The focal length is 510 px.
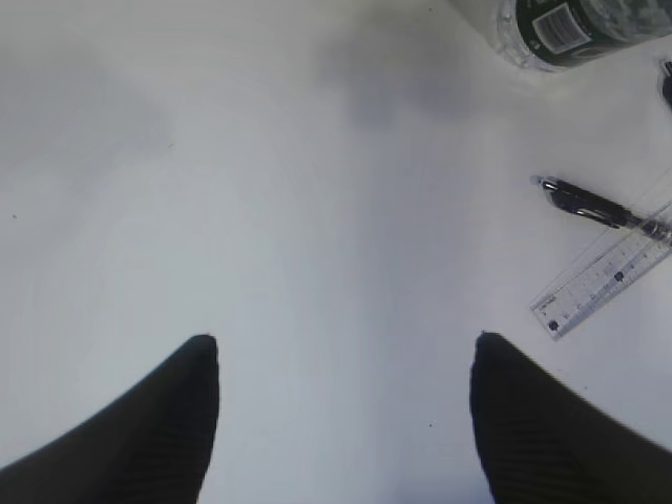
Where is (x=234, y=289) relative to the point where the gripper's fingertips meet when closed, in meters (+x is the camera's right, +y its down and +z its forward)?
(-0.061, 0.000, 0.180)

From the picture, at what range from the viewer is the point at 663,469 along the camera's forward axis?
0.223 ft

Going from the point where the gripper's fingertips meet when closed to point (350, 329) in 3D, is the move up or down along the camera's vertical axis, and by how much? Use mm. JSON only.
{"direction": "down", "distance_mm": 25}

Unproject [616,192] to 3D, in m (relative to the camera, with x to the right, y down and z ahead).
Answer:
(0.174, -0.026, 0.322)

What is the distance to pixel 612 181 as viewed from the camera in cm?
32.1

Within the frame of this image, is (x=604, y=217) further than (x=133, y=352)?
Yes

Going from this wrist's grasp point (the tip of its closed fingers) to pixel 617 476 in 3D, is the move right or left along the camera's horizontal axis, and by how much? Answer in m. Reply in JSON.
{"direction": "right", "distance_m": 0.034}

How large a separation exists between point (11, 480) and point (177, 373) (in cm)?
3.4

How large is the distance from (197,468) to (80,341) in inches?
8.71

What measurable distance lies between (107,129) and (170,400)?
0.758 feet

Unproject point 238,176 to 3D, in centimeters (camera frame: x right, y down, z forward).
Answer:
(-5.5, -3.3, 29.3)

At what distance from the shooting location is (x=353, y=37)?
29.2 cm

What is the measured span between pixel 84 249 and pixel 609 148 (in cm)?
31.4

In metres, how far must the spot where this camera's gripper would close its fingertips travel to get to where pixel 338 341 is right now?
0.194

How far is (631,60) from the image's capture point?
314mm

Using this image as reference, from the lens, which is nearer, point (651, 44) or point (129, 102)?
point (129, 102)

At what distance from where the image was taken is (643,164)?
1.057 ft

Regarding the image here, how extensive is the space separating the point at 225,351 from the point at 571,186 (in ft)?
0.751

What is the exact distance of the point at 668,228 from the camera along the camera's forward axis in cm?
32.7

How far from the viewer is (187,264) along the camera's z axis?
0.295 meters

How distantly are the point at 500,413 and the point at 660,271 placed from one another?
0.290 metres

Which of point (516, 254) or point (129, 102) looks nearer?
point (129, 102)

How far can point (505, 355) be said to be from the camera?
104 millimetres

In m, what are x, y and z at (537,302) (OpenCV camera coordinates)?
(0.125, 0.042, 0.324)

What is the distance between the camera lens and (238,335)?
0.304m
